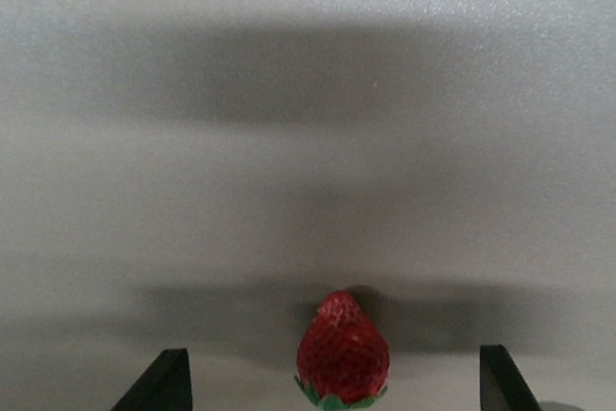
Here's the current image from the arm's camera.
Looking through the camera, the strawberry located at (344, 362) is about 157 millimetres away.
Side to side, the width of the strawberry located at (344, 362) is about 31 millimetres.
